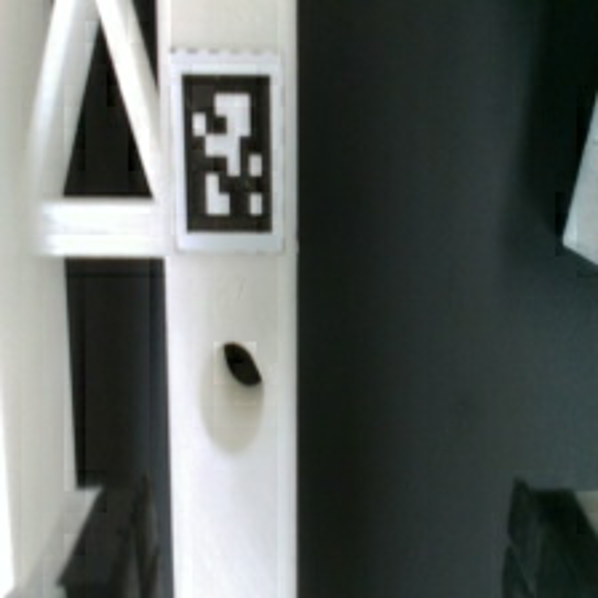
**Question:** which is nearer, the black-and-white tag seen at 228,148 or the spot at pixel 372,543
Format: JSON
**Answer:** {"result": "black-and-white tag seen at 228,148"}

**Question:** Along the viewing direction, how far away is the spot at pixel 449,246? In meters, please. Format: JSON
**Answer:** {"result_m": 0.127}

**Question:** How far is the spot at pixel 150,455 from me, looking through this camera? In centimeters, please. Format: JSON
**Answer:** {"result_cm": 13.3}

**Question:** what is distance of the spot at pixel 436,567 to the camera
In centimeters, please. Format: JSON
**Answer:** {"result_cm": 13.6}

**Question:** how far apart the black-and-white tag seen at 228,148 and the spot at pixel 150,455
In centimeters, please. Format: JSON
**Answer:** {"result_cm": 6.7}

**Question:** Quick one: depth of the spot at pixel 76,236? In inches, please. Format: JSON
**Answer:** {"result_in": 4.1}

